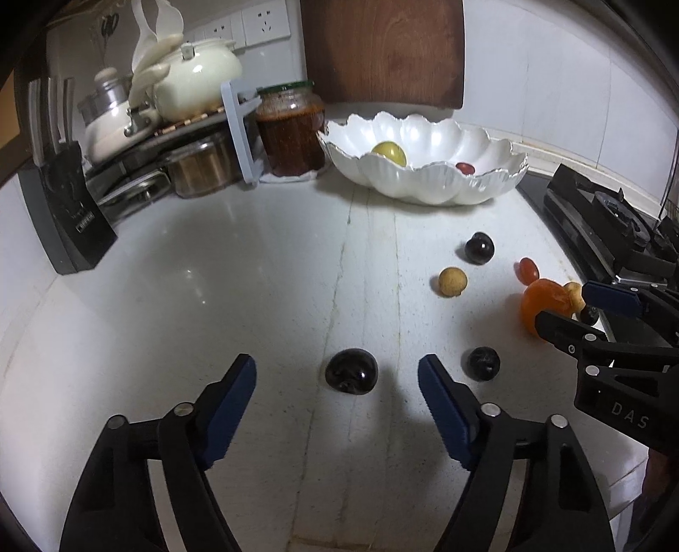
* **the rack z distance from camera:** 29.4 centimeters
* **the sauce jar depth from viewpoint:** 29.9 centimeters
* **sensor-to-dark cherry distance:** 13.4 centimeters
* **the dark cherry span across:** 2.9 centimeters
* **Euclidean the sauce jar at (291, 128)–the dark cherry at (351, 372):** 31.5 centimeters
